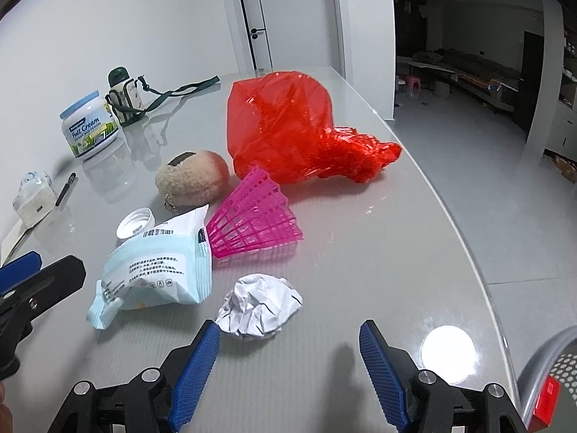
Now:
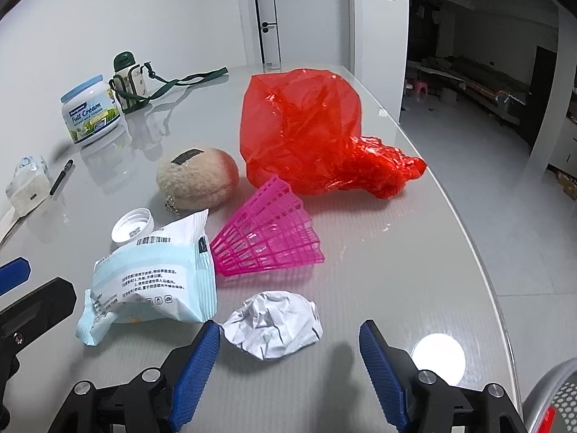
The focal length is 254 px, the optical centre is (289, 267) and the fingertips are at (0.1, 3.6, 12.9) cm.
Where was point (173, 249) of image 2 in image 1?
[175, 239]
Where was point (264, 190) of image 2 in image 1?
[246, 179]
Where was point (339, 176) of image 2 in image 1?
[317, 164]
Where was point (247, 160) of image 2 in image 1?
[234, 157]
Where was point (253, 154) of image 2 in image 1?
[238, 150]
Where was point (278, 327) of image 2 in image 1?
[265, 303]
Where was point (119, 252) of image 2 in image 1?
[126, 243]
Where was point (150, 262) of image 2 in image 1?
[154, 251]
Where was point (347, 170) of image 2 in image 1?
[324, 158]
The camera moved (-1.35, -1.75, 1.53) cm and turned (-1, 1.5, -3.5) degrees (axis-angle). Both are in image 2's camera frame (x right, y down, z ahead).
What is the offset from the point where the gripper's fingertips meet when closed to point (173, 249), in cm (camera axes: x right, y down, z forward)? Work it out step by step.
In image 1: (175, 239)
Lens distortion: too large to triangulate
Depth ≈ 12.3 cm
Right of the camera ≈ -6.0 cm
Down from the camera ≈ -0.9 cm
From the fingertips = (right, down, depth) − fingertips = (-6.0, -0.9, 12.3) − (0.1, 3.6, 12.9) = (-6.1, -4.5, -0.6) cm
Would closing now pinch that exact spot? no
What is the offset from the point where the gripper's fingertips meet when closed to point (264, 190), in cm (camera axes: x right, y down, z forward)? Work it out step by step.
In image 1: (246, 179)
Lens distortion: small
With the camera's turn undone = (246, 179) rotated by (1, -1.5, 3.5) degrees = (244, 171)
Disparity in x = 244 − 264 = -20 px
Pixels from centre = 244 − 289 = -45 px
Depth = (focal length × move right − pixels from centre × move ahead) ÷ disparity = (254 × (-1.35) − (-45) × 1.53) ÷ (-20) = (-342.9 − (-68.85)) ÷ (-20) = -274.05 ÷ (-20) = 13.7 cm
Right of the camera ≈ -1.4 cm
Down from the camera ≈ -4.3 cm
From the fingertips = (right, down, depth) − fingertips = (-1.4, -4.3, 13.7) − (0.1, 3.6, 12.9) = (-1.5, -7.9, 0.8) cm
Would closing now pinch that exact spot? no
